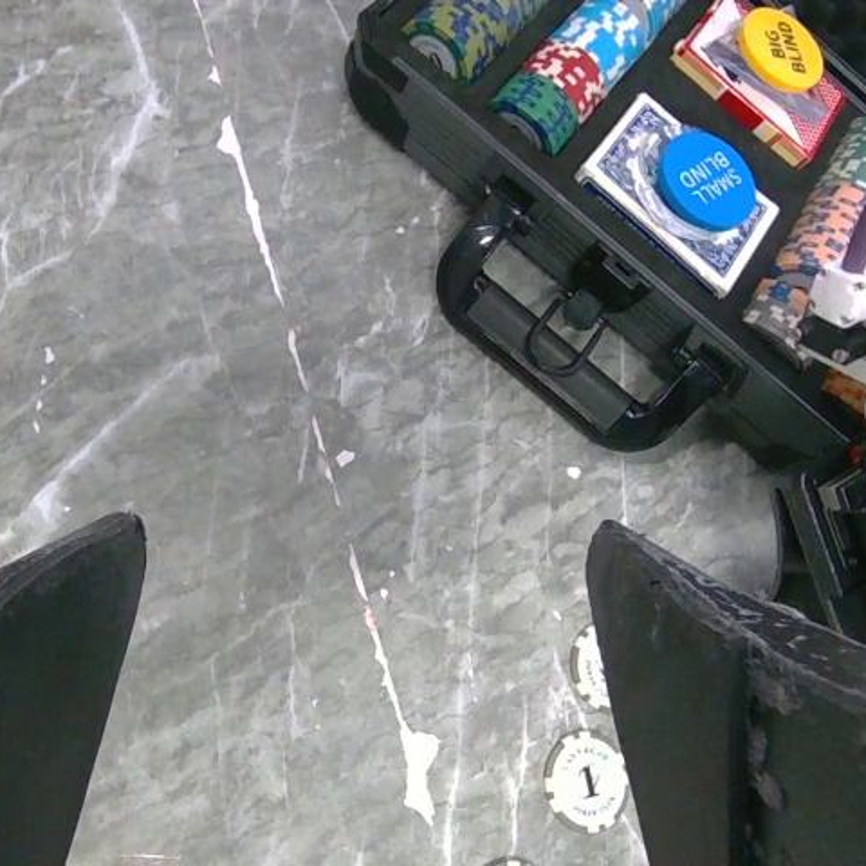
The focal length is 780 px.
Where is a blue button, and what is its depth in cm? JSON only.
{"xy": [706, 181], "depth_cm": 35.2}
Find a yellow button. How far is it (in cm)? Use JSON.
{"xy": [780, 49], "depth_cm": 39.7}
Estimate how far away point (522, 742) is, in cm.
32.8
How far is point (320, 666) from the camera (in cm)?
31.2
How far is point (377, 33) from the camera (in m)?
0.349
